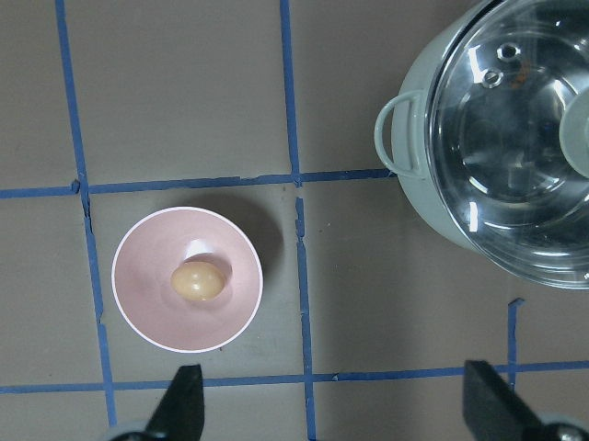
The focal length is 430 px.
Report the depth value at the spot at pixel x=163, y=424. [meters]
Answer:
0.111 m
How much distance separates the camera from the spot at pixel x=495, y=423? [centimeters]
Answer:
12.2 cm
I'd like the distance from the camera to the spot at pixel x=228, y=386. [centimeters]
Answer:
50.6 cm
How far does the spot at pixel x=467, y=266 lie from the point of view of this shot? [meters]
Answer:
0.482 m
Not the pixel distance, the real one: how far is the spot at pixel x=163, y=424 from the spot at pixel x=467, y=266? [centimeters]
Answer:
43.5 cm
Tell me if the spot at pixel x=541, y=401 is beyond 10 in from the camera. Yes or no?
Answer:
yes
